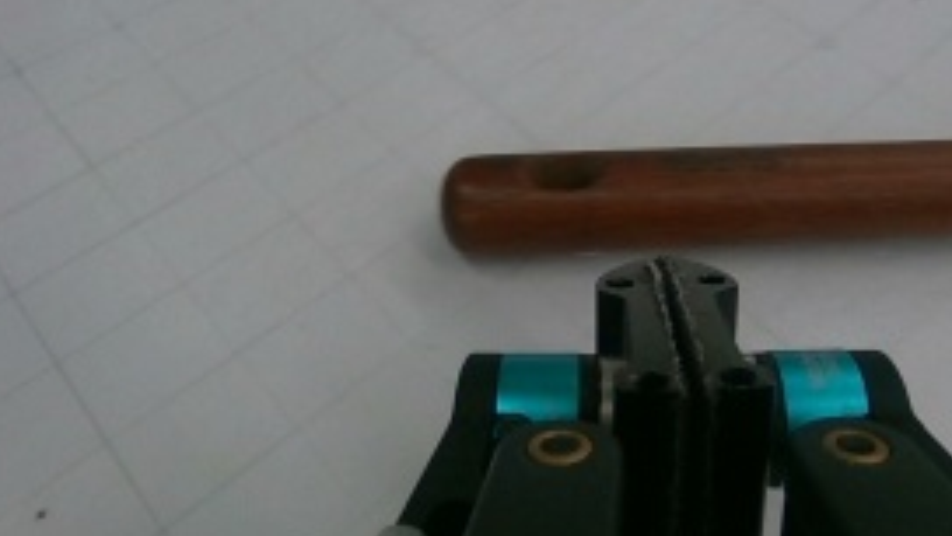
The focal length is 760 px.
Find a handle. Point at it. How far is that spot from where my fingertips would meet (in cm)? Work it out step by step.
Where the fingertips would meet: at (640, 341), depth ≈ 11.2 cm
Handle: at (922, 187), depth ≈ 13.9 cm
Forward = object depth − fingertip depth = 13.9 − 11.2 = 2.7 cm
Right of the fingertips ≈ 5.4 cm
Down from the fingertips ≈ -2.6 cm
Distance = √(forward² + right² + down²) = √(2.7² + 5.4² + (-2.6)²) = 6.6 cm
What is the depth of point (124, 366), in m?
0.132
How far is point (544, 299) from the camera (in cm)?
14.0
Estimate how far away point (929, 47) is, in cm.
17.8
